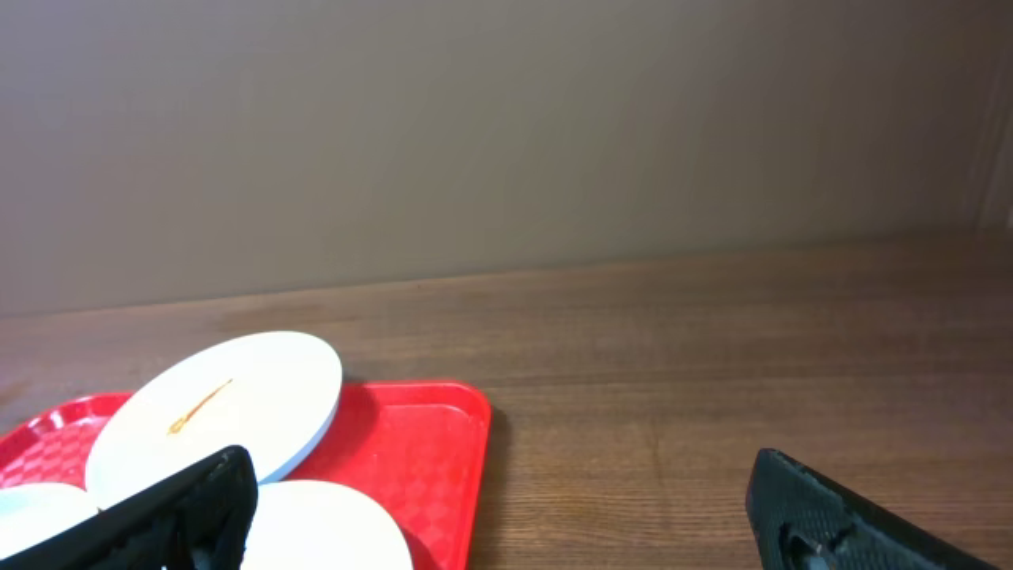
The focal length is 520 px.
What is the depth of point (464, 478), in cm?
33.6
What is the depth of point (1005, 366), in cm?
37.0
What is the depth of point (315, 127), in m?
0.57
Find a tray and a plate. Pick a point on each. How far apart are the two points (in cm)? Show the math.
Tray: at (399, 450), depth: about 36.7 cm
Plate: at (247, 396), depth: about 42.9 cm
Gap across the image: about 14.2 cm
Depth gap = 42.9 - 36.7 = 6.2 cm
Total distance = sqrt(gap across the image^2 + depth gap^2) = sqrt(14.2^2 + 6.2^2) = 15.5 cm
